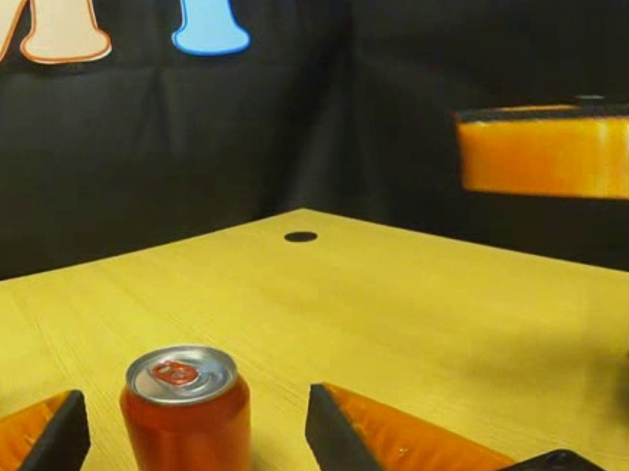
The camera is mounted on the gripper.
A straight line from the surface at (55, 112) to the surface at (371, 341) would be 54.0 cm long.
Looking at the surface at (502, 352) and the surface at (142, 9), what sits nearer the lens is the surface at (502, 352).
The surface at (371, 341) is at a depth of 41.8 cm.
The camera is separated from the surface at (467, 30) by 83.3 cm.
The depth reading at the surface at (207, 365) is 18.8 cm.
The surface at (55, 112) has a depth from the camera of 55.4 cm.
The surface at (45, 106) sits 54.0 cm from the camera.
